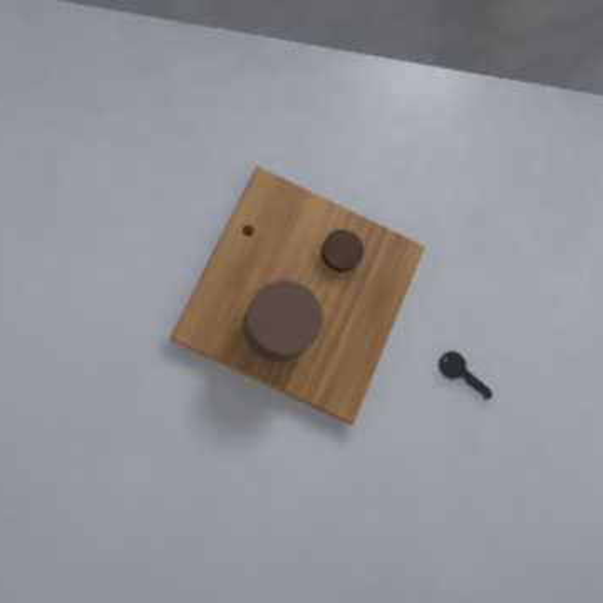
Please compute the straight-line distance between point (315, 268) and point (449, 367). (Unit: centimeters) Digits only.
12.5
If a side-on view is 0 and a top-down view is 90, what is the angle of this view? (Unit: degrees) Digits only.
71
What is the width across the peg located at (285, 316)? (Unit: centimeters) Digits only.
5.2
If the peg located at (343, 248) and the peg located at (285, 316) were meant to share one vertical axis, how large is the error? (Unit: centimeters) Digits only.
7.6
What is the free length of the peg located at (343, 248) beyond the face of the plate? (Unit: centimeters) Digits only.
0.8
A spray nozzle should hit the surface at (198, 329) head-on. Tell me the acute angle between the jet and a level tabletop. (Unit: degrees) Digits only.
90
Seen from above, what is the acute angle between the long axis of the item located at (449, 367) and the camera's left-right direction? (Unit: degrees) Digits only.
48
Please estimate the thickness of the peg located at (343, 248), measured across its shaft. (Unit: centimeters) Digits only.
3.1
